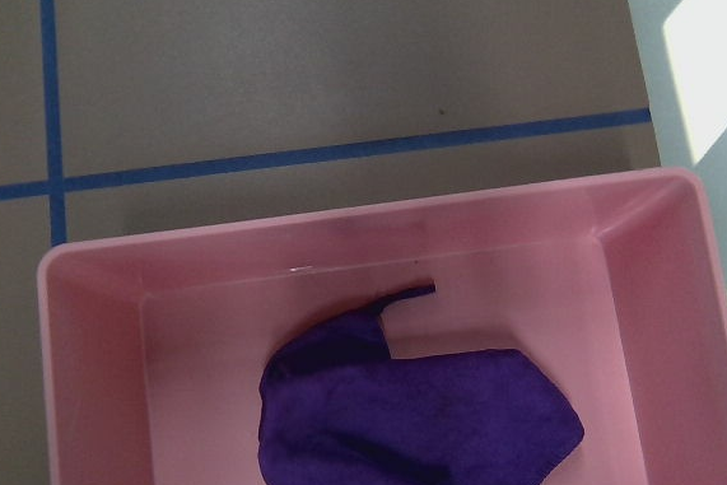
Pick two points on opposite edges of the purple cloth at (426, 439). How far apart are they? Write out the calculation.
Physical size ≈ 19.1 cm
Opposite edges: (259, 439), (581, 439)
Size in the image = 581 − 259 = 322 px
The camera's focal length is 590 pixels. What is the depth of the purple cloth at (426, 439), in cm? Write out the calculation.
Depth = focal length × physical size ÷ size in the image = 590 × 19.1 ÷ 322 = 35.0 cm
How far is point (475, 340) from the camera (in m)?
0.375
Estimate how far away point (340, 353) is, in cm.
36.2
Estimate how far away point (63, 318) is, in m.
0.285
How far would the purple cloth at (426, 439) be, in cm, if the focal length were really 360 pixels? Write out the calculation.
Depth = focal length × physical size ÷ size in the image = 360 × 19.1 ÷ 322 = 21.4 cm
